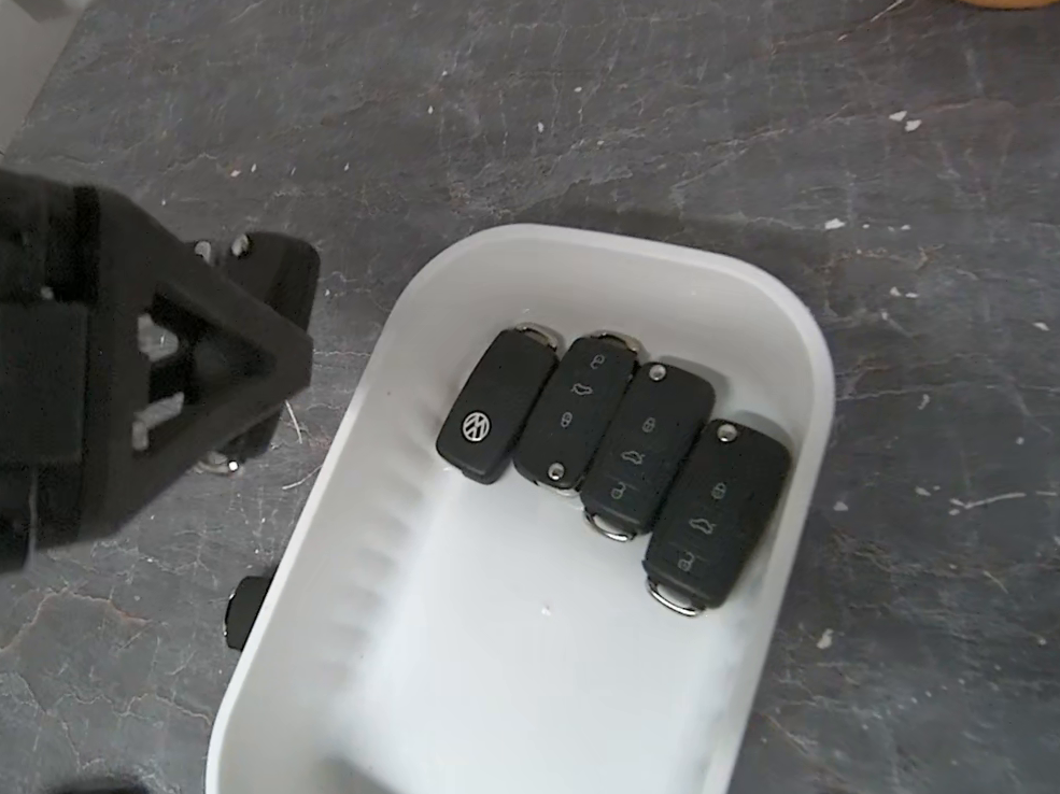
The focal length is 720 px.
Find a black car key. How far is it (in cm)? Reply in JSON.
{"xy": [715, 512], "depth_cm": 26.2}
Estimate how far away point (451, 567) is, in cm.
31.2
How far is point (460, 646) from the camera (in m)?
0.299
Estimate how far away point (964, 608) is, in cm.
24.1
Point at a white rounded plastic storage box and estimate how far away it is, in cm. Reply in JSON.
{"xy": [478, 737], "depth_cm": 28.4}
